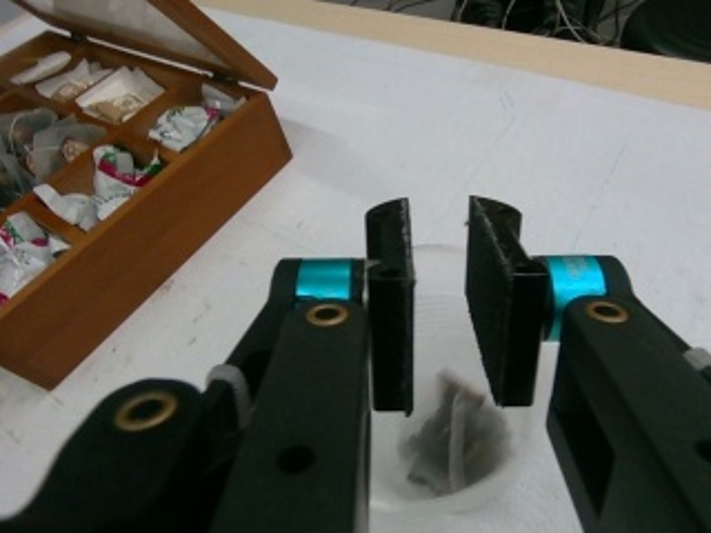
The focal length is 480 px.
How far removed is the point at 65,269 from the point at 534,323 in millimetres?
228

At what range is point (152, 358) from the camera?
0.850 ft

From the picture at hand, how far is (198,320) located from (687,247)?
25.5 centimetres

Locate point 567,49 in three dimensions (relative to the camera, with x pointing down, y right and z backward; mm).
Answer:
(-175, 171, -374)

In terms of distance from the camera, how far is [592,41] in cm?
144.2

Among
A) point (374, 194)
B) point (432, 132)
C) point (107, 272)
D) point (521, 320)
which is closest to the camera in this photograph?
point (521, 320)

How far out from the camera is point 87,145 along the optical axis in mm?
304

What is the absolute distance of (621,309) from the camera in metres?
0.073

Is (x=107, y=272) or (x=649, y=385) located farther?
(x=107, y=272)

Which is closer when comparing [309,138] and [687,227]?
[687,227]

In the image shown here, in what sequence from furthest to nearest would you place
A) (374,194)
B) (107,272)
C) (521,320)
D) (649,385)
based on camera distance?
1. (374,194)
2. (107,272)
3. (521,320)
4. (649,385)

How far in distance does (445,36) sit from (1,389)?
1.314 ft

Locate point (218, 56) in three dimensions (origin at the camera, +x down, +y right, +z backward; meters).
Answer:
(-0.117, -0.075, -0.275)

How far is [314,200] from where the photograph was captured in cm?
30.5

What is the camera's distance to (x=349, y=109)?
35.6 centimetres

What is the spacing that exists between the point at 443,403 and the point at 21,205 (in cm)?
24.5

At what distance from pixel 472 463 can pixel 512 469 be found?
1.6 centimetres

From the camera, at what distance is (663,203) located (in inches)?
9.65

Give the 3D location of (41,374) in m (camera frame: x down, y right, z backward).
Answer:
(0.053, -0.154, -0.253)

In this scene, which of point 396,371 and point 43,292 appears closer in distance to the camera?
point 396,371

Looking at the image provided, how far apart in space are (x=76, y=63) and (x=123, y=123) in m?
0.125

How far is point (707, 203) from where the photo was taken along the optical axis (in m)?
0.239

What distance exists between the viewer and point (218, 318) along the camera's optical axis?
0.265 m
